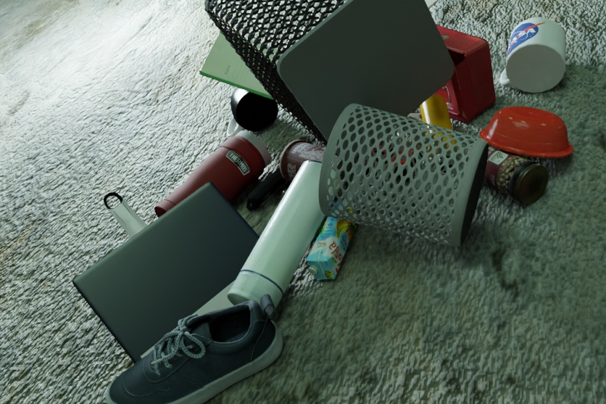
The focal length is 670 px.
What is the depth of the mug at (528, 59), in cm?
110.4
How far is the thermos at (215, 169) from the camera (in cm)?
111.2
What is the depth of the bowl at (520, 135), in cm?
94.0
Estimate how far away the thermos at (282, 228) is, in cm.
91.4
